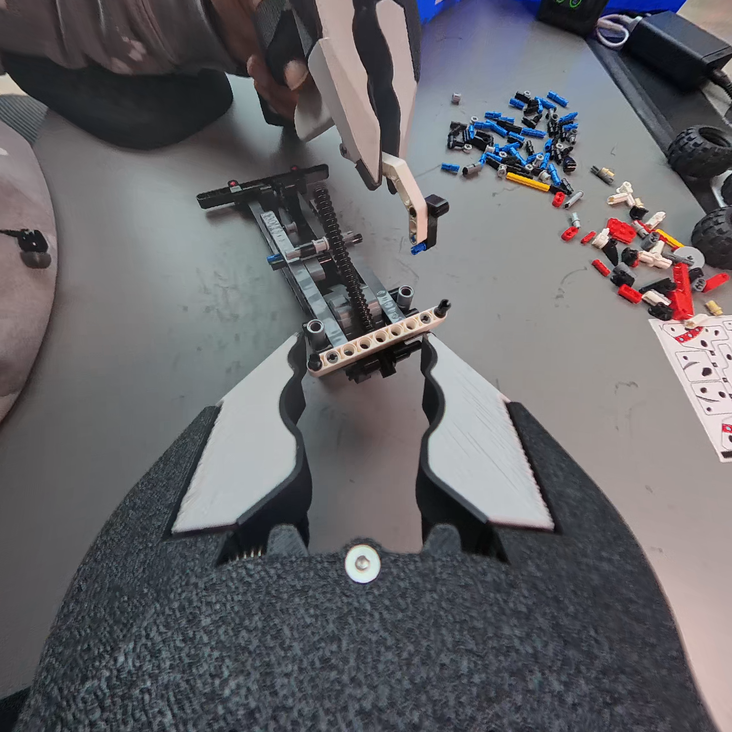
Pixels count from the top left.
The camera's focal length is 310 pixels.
**Along the viewing direction, how far away is point (93, 126)?
[a] 10 in [b] 5 in [c] 3 in [d] 17 in**
[a]

**Could you tell me how far apart point (404, 700) and point (124, 179) really are?
[a] 18 in [b] 13 in**
[b]

**I'd like to know how much farther point (517, 19) is than point (404, 700) from where the camera is.
[a] 14 in [b] 10 in**
[a]

